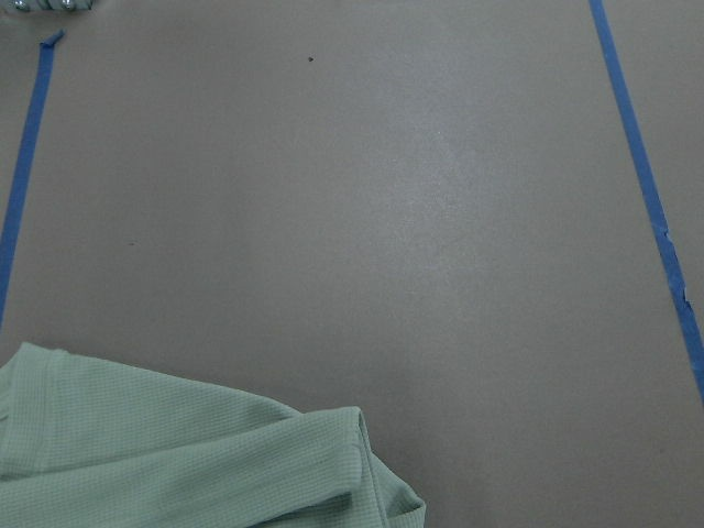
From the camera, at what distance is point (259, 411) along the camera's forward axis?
10.68 inches

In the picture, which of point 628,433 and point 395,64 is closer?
point 628,433

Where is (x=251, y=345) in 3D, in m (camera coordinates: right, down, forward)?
(-0.057, 0.047, 0.285)

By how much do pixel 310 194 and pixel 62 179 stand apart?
0.519 feet

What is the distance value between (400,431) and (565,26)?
31.4 centimetres

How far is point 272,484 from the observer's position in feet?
0.841

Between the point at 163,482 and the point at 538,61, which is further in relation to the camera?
the point at 538,61

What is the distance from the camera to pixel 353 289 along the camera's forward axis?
0.298 metres

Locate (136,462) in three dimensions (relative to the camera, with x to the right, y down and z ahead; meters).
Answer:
(-0.110, 0.102, 0.259)

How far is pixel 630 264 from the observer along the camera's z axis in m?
0.308

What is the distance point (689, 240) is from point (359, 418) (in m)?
0.231

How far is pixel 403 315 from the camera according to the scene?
0.293 m

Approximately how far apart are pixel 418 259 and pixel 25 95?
288 millimetres

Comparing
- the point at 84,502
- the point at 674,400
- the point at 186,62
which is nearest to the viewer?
the point at 84,502

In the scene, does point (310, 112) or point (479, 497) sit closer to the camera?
point (479, 497)

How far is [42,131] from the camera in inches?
13.20

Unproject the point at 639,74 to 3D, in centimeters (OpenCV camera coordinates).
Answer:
(20.4, -13.4, 36.1)

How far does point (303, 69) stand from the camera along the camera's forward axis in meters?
0.358

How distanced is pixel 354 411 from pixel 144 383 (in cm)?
11.5

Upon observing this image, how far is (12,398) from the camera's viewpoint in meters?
0.271

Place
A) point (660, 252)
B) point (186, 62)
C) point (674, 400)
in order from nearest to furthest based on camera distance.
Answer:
1. point (674, 400)
2. point (660, 252)
3. point (186, 62)

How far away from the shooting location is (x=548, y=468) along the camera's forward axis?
0.265 metres

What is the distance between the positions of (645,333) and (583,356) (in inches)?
1.58
